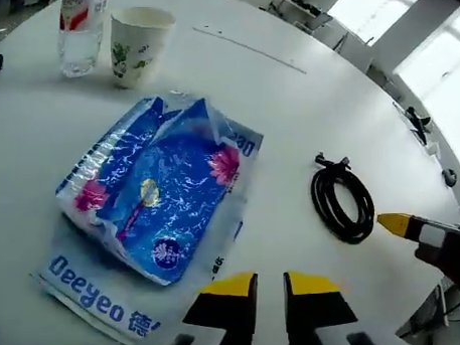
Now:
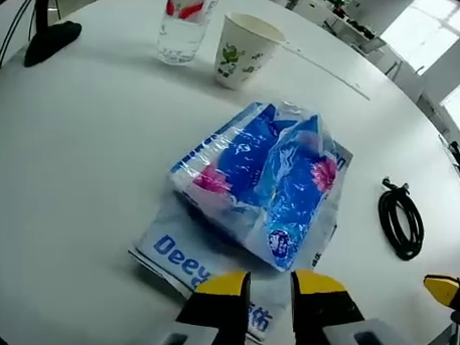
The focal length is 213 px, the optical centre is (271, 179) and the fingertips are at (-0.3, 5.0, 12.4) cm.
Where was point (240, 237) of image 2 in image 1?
[115, 253]
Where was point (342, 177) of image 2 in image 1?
[251, 163]
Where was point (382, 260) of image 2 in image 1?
[322, 249]
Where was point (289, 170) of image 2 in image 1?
[176, 167]
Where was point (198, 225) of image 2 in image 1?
[87, 242]
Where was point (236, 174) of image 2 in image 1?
[116, 182]
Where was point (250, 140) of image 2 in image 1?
[134, 141]
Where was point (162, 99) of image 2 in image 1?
[62, 115]
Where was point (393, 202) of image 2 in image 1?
[329, 181]
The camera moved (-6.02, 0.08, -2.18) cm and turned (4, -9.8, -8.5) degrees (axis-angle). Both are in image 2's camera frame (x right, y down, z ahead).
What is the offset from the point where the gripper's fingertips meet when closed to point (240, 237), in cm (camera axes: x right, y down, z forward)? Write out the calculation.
Same point in image 1: (115, 253)
Lens distortion: too large to triangulate
Depth: about 12.5 cm
Right of the camera: about -1.9 cm
Down from the camera: about 3.6 cm
Offset = (right, down, depth) - fingertips = (-1.9, 3.6, 12.5) - (-0.3, 5.0, 12.4) = (-1.6, -1.4, 0.1) cm
Would closing now pinch that exact spot? maybe
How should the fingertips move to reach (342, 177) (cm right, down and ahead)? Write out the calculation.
Same point in image 1: (251, 163)
Lens distortion: small
Without the rotation = (251, 163) rotated by (-4, 9.8, 8.5) degrees = (289, 178)
Disparity in x = 289 - 342 = -53 px
Pixels from centre = 289 - 271 = 18 px
Depth = (focal length * move right - pixels from centre * move ahead) / disparity = (213 * (-6.02) - 18 * (-2.18)) / (-53) = (-1282.26 - (-39.24)) / (-53) = -1243.02 / (-53) = 23.5 cm
Right of the camera: about 8.1 cm
Down from the camera: about -0.2 cm
Offset = (right, down, depth) - fingertips = (8.1, -0.2, 23.5) - (-0.3, 5.0, 12.4) = (8.4, -5.2, 11.1) cm
Would closing now pinch that exact spot? no
